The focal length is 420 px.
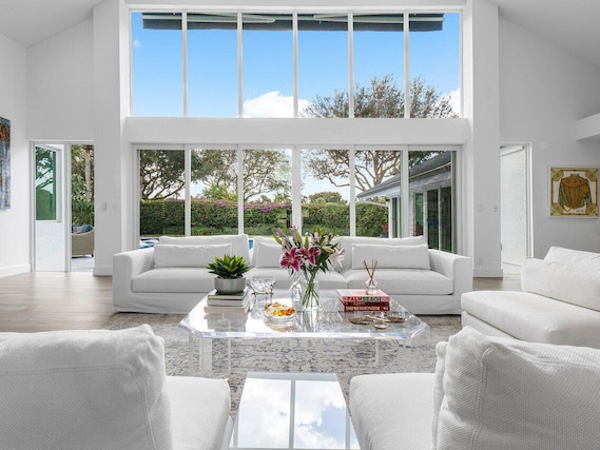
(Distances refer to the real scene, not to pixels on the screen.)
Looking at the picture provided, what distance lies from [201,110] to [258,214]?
1.99m

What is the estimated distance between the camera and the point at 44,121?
23.1 ft

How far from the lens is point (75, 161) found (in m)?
7.23

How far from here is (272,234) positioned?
23.4 feet

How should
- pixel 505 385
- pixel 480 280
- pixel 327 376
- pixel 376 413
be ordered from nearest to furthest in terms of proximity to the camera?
pixel 505 385 → pixel 376 413 → pixel 327 376 → pixel 480 280

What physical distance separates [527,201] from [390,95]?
9.62 ft

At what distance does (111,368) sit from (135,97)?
7256mm

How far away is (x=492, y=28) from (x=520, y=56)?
783 mm

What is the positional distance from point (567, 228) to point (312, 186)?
431 cm

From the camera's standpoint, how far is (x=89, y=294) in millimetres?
5104

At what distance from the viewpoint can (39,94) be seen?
7.03 meters

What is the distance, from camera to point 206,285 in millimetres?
3953

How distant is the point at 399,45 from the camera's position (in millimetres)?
7242

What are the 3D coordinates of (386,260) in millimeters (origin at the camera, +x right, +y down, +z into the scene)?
(869, 361, 4276)

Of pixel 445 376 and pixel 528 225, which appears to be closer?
pixel 445 376

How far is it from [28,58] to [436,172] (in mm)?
7105

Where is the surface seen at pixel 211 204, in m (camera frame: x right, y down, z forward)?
(-1.50, -0.34, 7.14)

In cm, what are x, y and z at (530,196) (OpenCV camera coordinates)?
(387, -48, 715)

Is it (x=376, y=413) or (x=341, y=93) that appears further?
(x=341, y=93)

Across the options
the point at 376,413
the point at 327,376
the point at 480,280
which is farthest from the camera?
the point at 480,280

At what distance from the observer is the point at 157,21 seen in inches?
281

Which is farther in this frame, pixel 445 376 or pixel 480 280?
pixel 480 280

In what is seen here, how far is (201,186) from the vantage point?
281 inches
